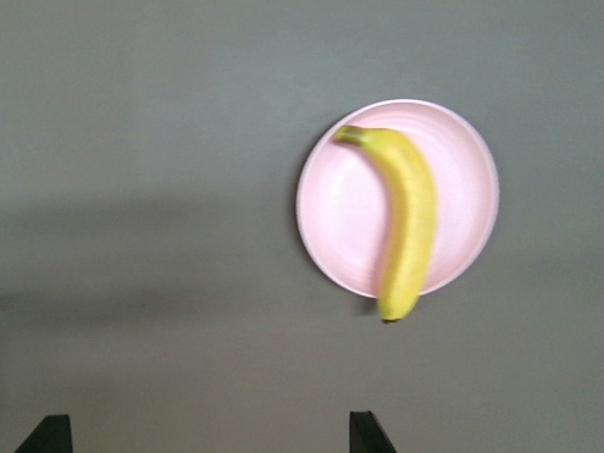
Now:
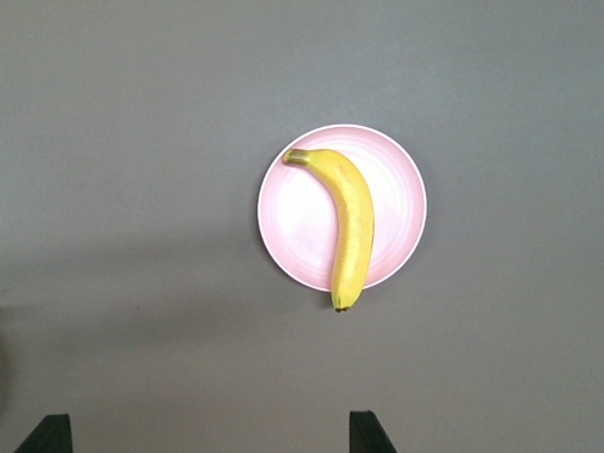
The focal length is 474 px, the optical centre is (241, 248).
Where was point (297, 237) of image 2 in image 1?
[339, 231]
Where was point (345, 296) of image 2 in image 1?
[399, 306]
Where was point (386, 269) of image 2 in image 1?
[440, 274]
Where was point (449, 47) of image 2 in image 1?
[539, 15]
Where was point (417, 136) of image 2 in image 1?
[490, 120]
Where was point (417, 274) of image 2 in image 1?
[472, 281]
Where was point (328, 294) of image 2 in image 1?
[373, 301]
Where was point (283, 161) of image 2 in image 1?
[334, 139]
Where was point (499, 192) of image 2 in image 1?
[574, 193]
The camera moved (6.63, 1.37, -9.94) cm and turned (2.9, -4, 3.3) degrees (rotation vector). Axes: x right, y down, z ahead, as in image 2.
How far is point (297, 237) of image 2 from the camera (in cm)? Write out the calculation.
Same point in image 1: (339, 231)
Lens distortion: small
With the camera's turn undone = (339, 231) rotated by (-2.9, 4, -3.3) degrees = (373, 248)
Parallax in x = 373 − 297 = 76 px
Pixels from centre = 373 − 241 = 132 px
Depth = (focal length × move right − pixels from centre × move ahead) / parallax = (474 × 6.63 − 132 × (-9.94)) / 76 = (3142.62 − (-1312.08)) / 76 = 4454.7 / 76 = 58.6 cm
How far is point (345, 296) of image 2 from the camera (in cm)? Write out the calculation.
Same point in image 1: (399, 306)
Lens distortion: small
With the camera's turn undone = (399, 306) rotated by (-2.9, 4, -3.3) degrees = (442, 322)
Parallax in x = 442 − 345 = 97 px
Pixels from centre = 442 − 241 = 201 px
Depth = (focal length × move right − pixels from centre × move ahead) / parallax = (474 × 6.63 − 201 × (-9.94)) / 97 = (3142.62 − (-1997.94)) / 97 = 5140.56 / 97 = 53.0 cm
